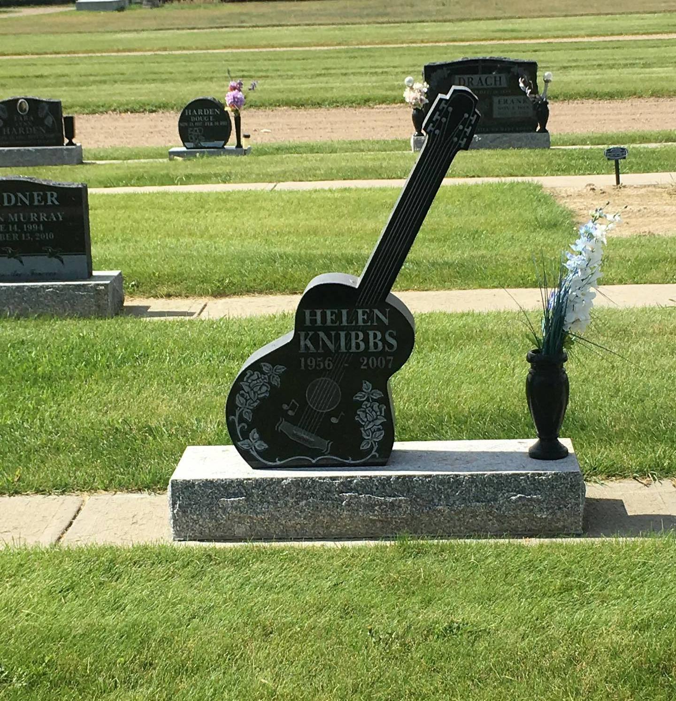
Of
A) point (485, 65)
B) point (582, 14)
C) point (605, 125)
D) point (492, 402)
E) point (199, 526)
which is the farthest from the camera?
point (582, 14)

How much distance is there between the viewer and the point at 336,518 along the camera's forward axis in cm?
538

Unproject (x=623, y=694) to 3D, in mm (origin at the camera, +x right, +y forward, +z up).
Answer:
(980, 3965, -1179)

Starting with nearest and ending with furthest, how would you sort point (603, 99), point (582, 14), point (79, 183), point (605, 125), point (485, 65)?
1. point (79, 183)
2. point (485, 65)
3. point (605, 125)
4. point (603, 99)
5. point (582, 14)

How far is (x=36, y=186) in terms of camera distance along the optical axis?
31.9 ft

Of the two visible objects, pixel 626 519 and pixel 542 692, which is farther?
pixel 626 519

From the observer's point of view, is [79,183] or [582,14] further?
[582,14]

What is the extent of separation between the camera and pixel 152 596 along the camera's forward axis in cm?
474

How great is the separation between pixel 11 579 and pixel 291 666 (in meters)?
1.44

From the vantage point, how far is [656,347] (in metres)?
8.21

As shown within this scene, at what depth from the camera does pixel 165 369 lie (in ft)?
26.7

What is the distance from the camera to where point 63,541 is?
5.52 m

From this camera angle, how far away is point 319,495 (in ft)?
17.6

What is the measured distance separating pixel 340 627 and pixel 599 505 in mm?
1838

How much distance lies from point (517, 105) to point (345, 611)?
17.7 m

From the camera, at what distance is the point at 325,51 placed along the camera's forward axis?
46156mm

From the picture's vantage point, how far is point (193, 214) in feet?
48.4

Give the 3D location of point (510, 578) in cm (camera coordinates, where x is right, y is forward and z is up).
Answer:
(71, 480, -95)

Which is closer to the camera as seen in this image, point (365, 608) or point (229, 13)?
point (365, 608)

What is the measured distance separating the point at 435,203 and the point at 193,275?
444cm

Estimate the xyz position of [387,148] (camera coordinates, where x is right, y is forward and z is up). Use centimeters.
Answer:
(92, 2167, 378)

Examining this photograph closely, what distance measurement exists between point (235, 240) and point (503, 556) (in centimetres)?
832

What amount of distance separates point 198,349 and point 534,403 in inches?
149
